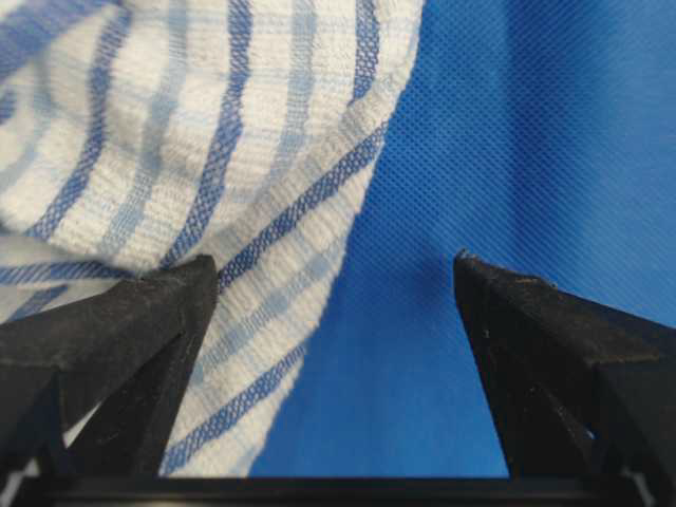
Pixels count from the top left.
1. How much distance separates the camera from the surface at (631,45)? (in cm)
around 16.6 cm
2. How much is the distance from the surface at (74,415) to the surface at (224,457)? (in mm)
around 82 mm
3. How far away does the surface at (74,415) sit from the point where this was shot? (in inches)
around 3.8 in
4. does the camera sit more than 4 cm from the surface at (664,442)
yes
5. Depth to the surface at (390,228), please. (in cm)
around 17.1 cm
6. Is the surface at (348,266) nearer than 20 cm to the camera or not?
yes
